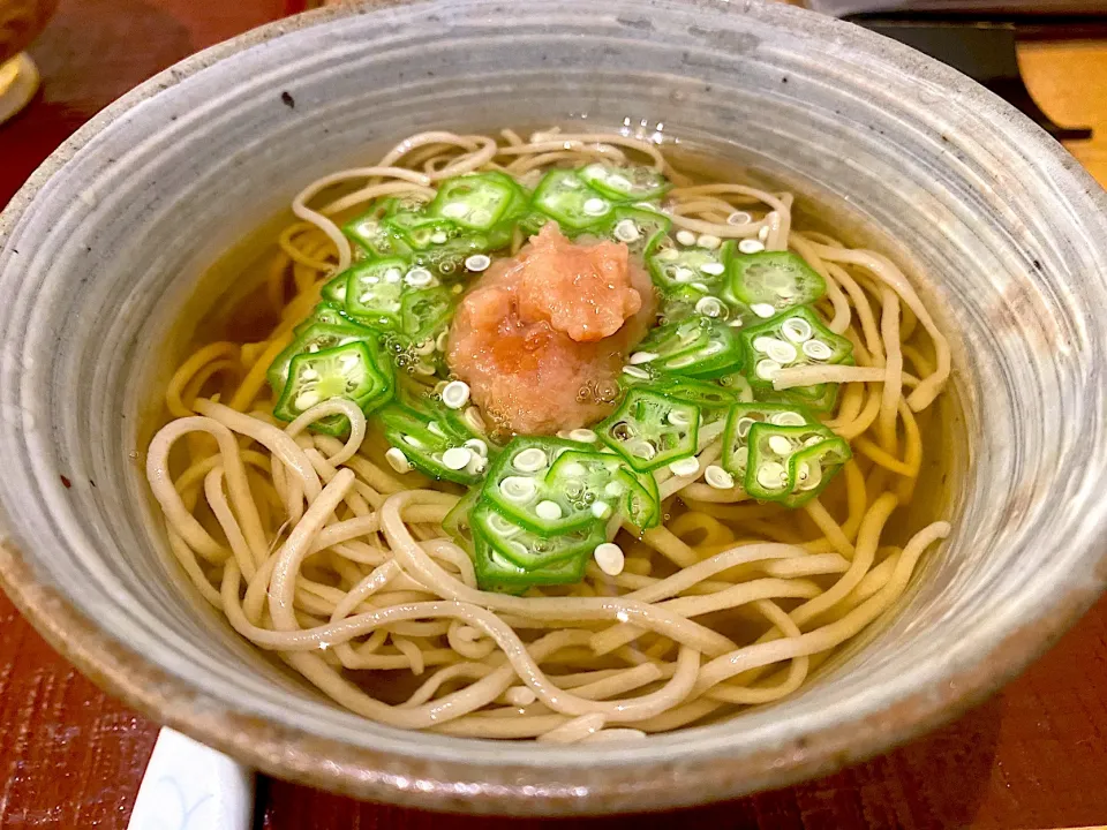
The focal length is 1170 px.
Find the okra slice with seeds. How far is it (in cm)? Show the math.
Position in the image: (534, 542)
Edge pixels: (473, 527), (594, 549)
Size in pixels = sqrt((594 - 473)^2 + (549 - 527)^2) = 123 px
Real size: about 2.0 cm
Depth = focal length * real size / size in pixels = 1170 * 2.0 / 123 = 19.0 cm
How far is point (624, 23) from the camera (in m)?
0.240
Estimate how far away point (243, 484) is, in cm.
20.3
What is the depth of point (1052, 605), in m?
0.147
